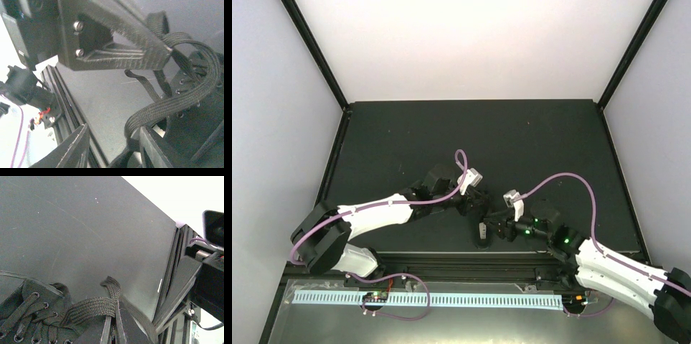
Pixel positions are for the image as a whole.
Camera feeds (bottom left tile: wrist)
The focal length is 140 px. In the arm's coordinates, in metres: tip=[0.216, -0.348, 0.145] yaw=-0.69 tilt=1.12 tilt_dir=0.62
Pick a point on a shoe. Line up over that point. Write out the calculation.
Shoe: pixel (24, 316)
Where the gripper would land: (113, 308)
Offset right in the image ≈ -0.059 m
Offset up in the image ≈ 0.006 m, after correcting for the viewing angle (in raw pixels, the point is below the landing spot)
Image right, in the arm's axes = (cos(yaw), sin(yaw)) = (cos(-0.69), sin(-0.69)) = (0.771, -0.637)
Image up, in the arm's axes = (-sin(yaw), cos(yaw)) = (0.637, 0.771)
Move = offset right * image right + offset up * image up = -0.059 * (0.771, -0.637) + 0.006 * (0.637, 0.771) = (-0.042, 0.042) m
New position = tip + move = (0.216, -0.348) + (-0.042, 0.042) = (0.174, -0.306) m
Distance to move = sqrt((-0.042)^2 + 0.042^2) = 0.059 m
Lined up already (within 0.02 m)? 0.059 >= 0.02, so no
